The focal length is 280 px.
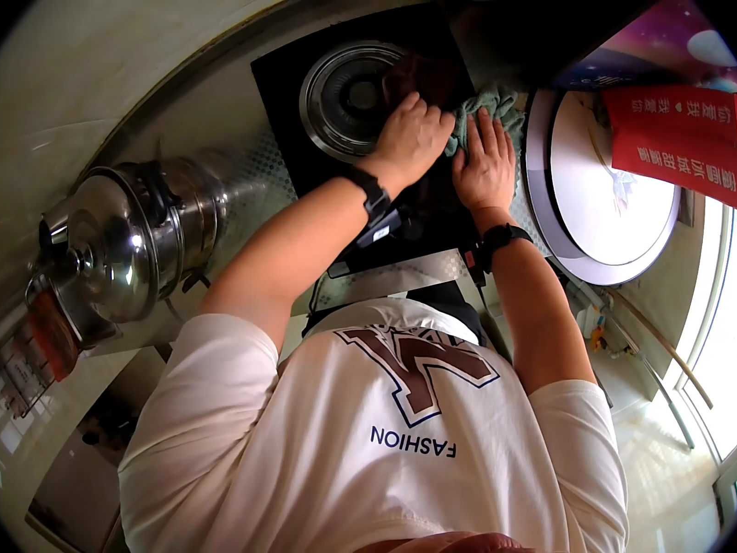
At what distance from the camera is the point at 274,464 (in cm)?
13.5

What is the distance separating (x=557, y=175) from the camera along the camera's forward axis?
1.193ft

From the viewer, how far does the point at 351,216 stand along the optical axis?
0.991ft

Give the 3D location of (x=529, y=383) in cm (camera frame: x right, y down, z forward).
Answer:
(15.5, 10.0, 22.4)

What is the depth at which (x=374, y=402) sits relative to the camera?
18.6 centimetres

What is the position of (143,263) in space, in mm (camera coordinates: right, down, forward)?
(-303, -21, 292)

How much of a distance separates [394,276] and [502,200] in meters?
0.27

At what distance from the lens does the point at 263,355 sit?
0.669 ft

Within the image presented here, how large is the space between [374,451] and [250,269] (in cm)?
18.3

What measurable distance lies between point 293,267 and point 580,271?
510 millimetres

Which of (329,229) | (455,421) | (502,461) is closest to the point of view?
(502,461)

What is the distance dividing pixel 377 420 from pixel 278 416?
6.9cm

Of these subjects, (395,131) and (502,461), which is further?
(395,131)

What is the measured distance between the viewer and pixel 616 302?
623 millimetres

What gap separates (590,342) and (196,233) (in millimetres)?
1168

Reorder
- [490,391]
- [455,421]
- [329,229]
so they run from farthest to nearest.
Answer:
[329,229] > [490,391] > [455,421]

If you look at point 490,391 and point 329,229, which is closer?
point 490,391

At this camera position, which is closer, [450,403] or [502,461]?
[502,461]

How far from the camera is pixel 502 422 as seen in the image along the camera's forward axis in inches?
6.77

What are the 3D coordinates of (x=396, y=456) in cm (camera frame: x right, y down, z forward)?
(2.0, 12.3, 16.5)

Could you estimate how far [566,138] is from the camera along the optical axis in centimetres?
33.5

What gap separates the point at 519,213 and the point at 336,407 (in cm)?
41.8

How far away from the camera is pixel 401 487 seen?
13.8 cm
